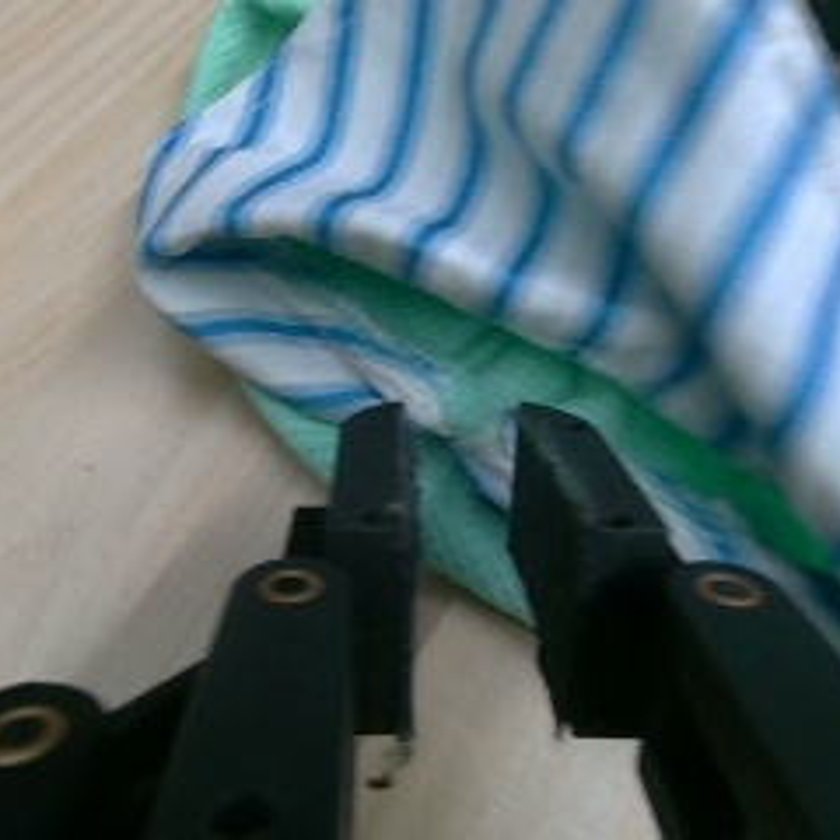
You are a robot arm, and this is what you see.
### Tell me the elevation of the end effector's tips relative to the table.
0.023m

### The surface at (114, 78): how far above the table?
0.000m

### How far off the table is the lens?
0.129m

